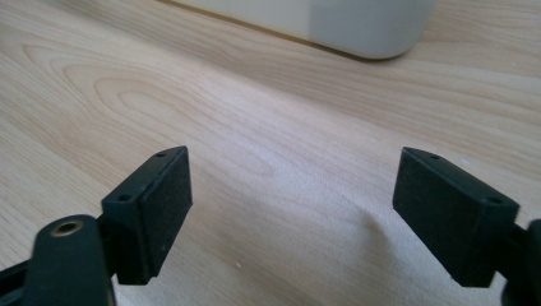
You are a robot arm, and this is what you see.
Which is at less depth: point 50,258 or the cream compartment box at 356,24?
Point 50,258.
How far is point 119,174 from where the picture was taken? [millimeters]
Point 119,174 sits about 132mm away.
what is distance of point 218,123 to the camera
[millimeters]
144mm, roughly.
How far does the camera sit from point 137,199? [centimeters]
About 6.3cm from the camera.
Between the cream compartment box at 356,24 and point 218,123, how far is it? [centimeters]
approx 8.7cm
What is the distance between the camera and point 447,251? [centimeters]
I'd say 7.1cm.
